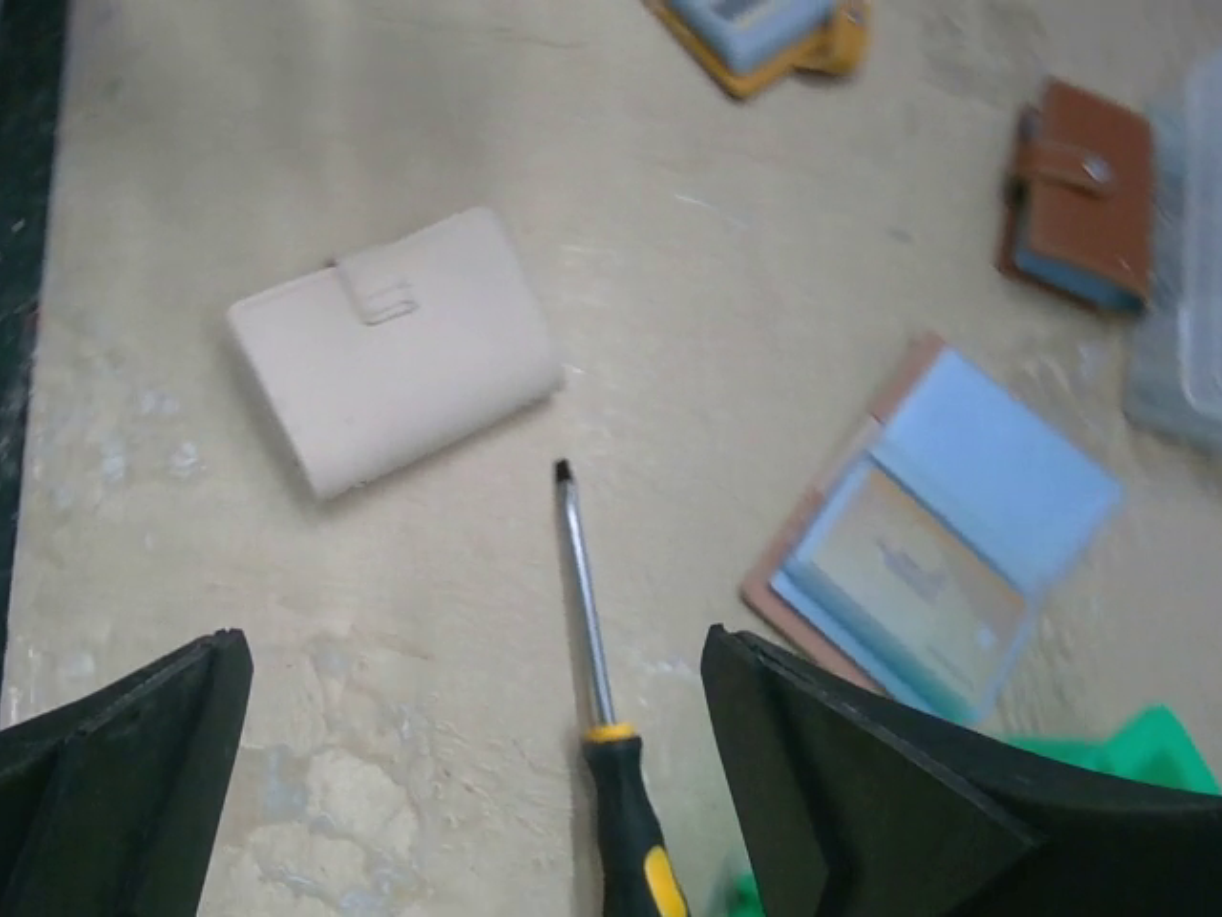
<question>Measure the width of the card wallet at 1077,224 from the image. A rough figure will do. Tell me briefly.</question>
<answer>Something like 7cm.</answer>
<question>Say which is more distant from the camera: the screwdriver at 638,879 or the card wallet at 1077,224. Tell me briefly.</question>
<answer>The card wallet sits farther back.</answer>
